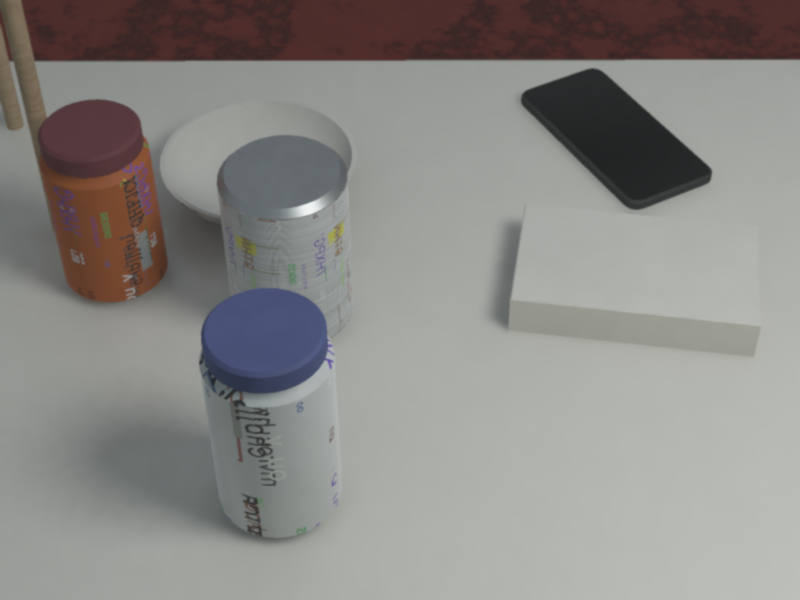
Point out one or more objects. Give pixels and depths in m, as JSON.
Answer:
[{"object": "can", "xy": [289, 222], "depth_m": 0.794}, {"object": "box", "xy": [637, 280], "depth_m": 0.869}]

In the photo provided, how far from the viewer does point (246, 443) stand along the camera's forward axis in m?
0.71

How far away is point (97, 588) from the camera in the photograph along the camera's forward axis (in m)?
0.75

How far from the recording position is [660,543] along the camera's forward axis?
30.07 inches

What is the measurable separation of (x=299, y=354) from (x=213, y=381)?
4.6cm

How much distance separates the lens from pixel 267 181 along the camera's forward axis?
0.81m

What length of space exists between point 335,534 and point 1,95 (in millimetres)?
430

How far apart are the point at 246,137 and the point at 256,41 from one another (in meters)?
1.37

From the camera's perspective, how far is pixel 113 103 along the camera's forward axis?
85.4 cm

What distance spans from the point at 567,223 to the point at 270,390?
29.1 cm

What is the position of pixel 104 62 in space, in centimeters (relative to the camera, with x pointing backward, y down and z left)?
(-108.4, -17.8, 22.1)

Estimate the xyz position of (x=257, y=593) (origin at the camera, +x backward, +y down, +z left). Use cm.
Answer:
(-74.3, 15.1, 7.3)

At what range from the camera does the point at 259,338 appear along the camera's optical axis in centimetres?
69.5

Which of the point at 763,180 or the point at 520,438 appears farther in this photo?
the point at 763,180

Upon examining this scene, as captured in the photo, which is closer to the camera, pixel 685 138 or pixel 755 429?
pixel 755 429

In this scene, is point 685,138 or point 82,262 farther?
point 685,138

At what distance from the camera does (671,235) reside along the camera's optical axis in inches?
35.34

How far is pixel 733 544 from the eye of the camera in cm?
76.3
